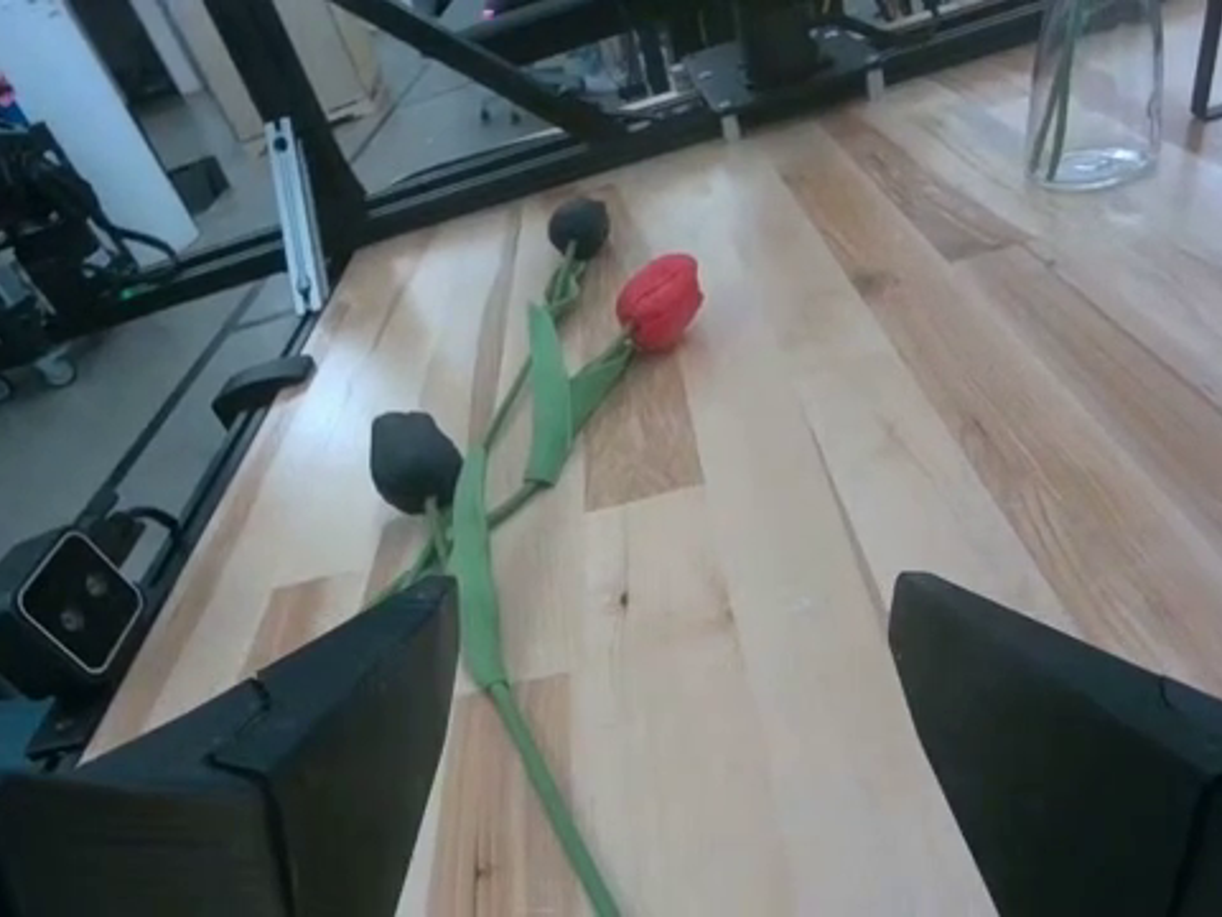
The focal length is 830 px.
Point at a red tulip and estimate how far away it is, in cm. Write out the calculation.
Position in the image: (658, 301)
Opposite edges: (625, 326), (698, 284)
Size in pixels = sqrt((698 - 625)^2 + (326 - 284)^2) = 84 px
Physical size ≈ 3.9 cm
Depth = focal length * physical size / size in pixels = 830 * 3.9 / 84 = 38.5 cm
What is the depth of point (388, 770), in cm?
8.1
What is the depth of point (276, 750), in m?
0.061
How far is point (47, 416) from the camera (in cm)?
296.5
